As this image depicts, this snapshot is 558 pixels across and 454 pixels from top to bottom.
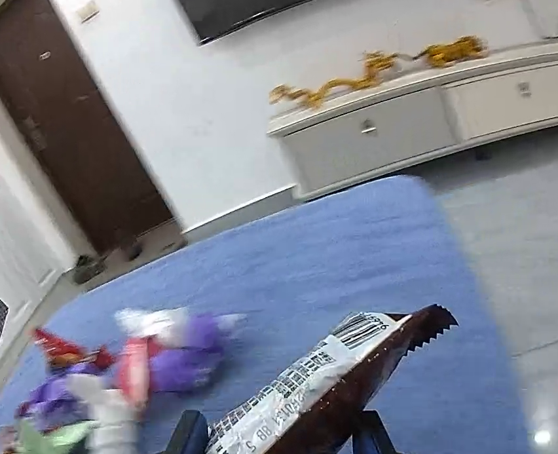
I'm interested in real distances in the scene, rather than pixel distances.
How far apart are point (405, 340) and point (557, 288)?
0.922m

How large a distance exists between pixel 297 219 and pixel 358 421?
34.9 cm

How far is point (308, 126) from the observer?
1.382m

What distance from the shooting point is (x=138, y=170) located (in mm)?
2389

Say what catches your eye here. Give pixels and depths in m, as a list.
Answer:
- brown snack wrapper [305, 414]: 0.092 m

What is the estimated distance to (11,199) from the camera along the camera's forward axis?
7.165 feet

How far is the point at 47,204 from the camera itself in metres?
2.333

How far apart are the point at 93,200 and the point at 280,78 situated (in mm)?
1573

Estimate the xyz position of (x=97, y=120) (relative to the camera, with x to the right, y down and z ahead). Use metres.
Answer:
(-1.092, -0.703, 2.256)

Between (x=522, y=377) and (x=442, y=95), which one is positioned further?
(x=442, y=95)

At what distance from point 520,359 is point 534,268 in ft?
1.019

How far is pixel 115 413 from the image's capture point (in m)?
0.241

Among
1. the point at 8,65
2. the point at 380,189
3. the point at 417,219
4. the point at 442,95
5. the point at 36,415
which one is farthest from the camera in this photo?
the point at 8,65

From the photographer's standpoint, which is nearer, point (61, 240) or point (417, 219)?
point (417, 219)

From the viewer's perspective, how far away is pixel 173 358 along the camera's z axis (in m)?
0.268

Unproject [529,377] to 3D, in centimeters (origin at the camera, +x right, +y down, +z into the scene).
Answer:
(48.3, 26.0, 62.0)

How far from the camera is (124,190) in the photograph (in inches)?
96.46

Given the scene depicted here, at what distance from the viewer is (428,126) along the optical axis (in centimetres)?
136.4
